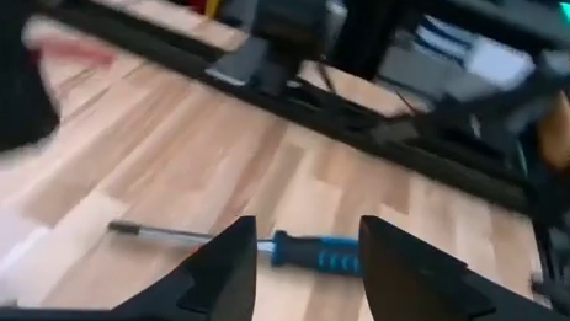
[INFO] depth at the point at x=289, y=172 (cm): 45.1
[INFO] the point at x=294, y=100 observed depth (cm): 52.5
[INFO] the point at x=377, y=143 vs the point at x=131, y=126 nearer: point at x=131, y=126
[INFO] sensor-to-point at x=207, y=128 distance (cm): 46.9
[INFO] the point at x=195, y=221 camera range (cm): 36.6
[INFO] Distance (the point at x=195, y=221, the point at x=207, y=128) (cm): 14.0
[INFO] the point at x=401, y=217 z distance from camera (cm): 44.7
